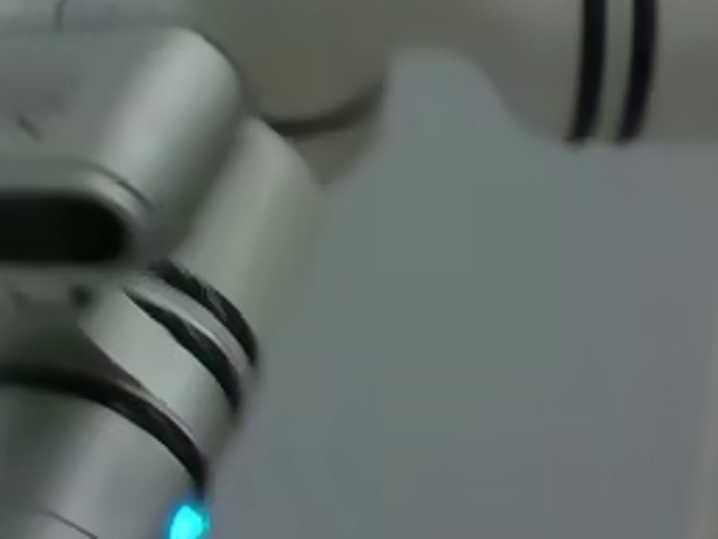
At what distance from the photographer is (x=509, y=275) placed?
0.879m

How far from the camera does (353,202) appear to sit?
2.974 ft

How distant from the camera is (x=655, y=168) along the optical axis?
0.874m

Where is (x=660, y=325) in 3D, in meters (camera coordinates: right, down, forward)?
(0.147, 0.028, 0.857)

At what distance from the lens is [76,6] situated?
0.973 m

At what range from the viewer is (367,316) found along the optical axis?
0.891m

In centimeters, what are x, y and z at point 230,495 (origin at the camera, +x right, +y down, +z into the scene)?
(-6.7, 11.9, 88.3)

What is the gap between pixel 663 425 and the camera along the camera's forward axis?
33.31 inches

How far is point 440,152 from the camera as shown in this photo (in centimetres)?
90.2

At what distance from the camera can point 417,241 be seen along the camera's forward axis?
2.931 feet

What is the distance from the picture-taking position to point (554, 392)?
33.88 inches

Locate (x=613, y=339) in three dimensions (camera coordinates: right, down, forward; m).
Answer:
(0.125, 0.035, 0.860)
